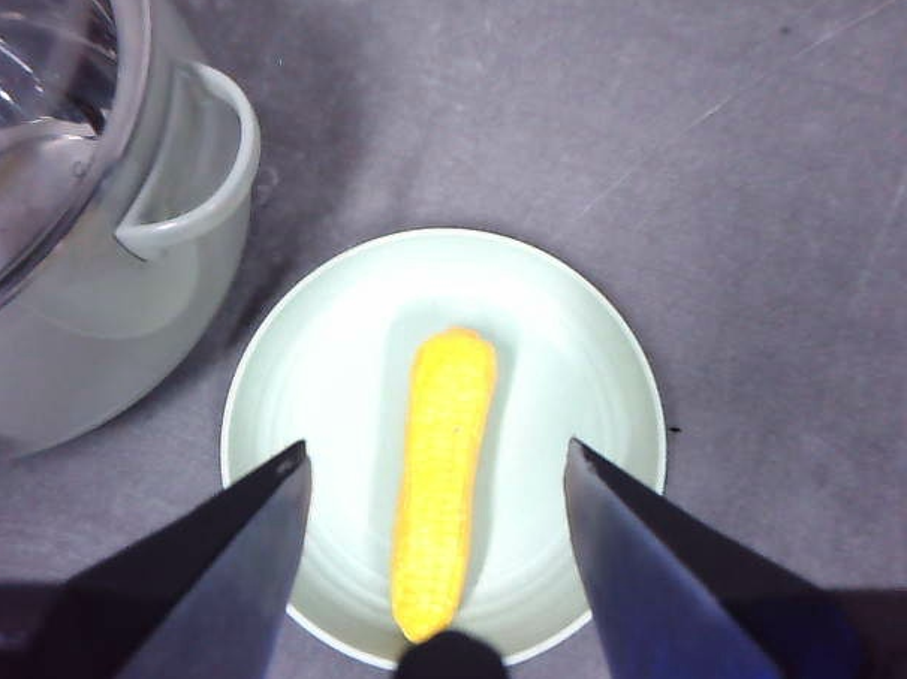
<question>To push the lid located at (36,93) off the nearer of the photo's left and right edges, which side of it do I poke, right or left?</question>
<answer>Right</answer>
<question>If the goal is to get the lid nearer the photo's vertical midline, should I tap its right or left side?</question>
<answer>Left</answer>
<question>Measuring in pixels up from the bottom edge of the photo, is the lid at a lesser height than the corn?</question>
<answer>No</answer>
<question>Which side of the photo, bottom or top, should a crop start from so that the lid disappears before the corn?</question>
<answer>Top</answer>
